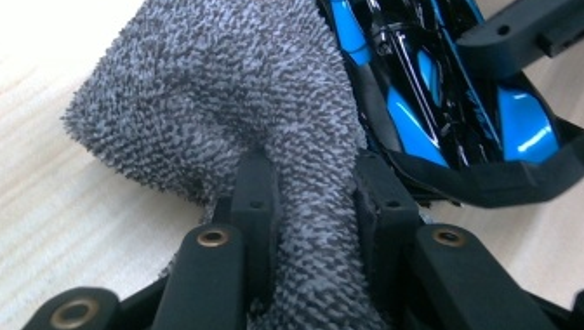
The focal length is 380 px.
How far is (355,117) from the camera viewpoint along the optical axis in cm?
9.0

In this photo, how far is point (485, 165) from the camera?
0.112m

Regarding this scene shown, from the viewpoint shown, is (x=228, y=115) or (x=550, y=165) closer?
(x=228, y=115)

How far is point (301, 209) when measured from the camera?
74 millimetres

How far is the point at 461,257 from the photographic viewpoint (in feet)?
0.198

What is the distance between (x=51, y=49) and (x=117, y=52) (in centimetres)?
7.8

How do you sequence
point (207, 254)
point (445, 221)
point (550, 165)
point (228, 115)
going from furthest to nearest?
point (445, 221) → point (550, 165) → point (228, 115) → point (207, 254)

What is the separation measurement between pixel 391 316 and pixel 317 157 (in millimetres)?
34

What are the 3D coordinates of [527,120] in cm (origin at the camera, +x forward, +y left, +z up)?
(12.4, -7.5, 1.4)

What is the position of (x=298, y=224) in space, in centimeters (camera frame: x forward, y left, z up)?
(7.3, -0.1, -1.1)

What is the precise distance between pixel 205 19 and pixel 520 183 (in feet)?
0.313

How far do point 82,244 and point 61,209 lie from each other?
0.046 ft

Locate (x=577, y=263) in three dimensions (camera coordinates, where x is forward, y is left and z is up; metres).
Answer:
(0.136, -0.099, -0.034)

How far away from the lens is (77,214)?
116 millimetres

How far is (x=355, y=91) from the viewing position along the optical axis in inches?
4.82

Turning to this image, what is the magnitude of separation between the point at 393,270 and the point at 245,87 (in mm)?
48

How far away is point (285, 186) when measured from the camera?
0.079m

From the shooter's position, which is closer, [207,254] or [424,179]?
[207,254]

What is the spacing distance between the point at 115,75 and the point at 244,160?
38mm

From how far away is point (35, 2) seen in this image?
151 mm

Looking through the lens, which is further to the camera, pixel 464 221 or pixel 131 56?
pixel 464 221

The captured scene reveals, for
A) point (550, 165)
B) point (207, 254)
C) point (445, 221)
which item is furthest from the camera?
point (445, 221)

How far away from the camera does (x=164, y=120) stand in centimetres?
8.5
